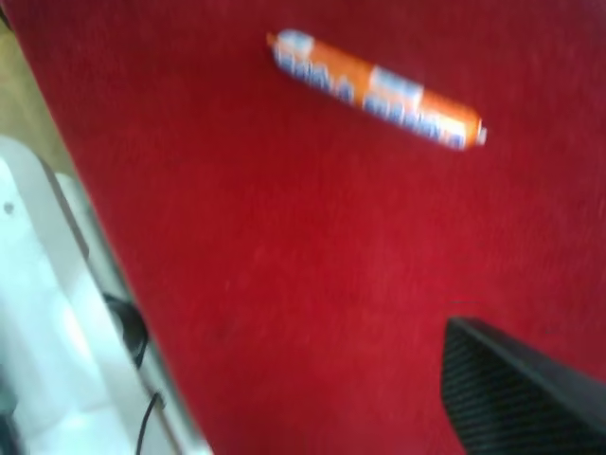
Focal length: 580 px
measured depth of the surface at [192, 113]: 43.8 centimetres
straight-line distance the surface at [8, 95] to the surface at [494, 191]: 36.1 centimetres
measured depth of the surface at [240, 335]: 41.8 centimetres
measured distance the surface at [322, 133] to the surface at [289, 98]: 3.7 centimetres
the surface at [8, 95] camera depth: 42.4 centimetres
range to the surface at [322, 133]: 43.7 centimetres
camera-to-surface at [494, 191] distance: 42.8 centimetres
